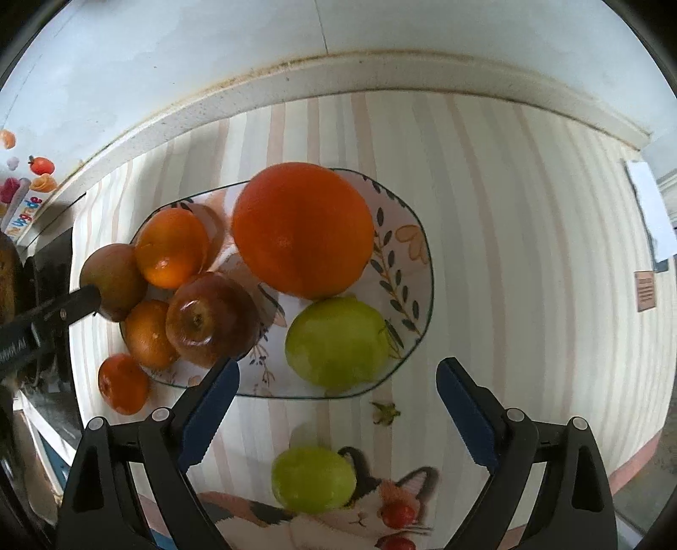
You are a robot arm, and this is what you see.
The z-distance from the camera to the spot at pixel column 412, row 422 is 17.3 centimetres.
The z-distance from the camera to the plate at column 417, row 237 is 16.0 centimetres.
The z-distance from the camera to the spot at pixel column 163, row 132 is 21.8 centimetres.
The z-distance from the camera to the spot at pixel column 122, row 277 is 15.1 centimetres.
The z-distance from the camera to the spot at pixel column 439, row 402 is 17.2 centimetres.
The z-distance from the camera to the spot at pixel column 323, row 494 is 13.3 centimetres.
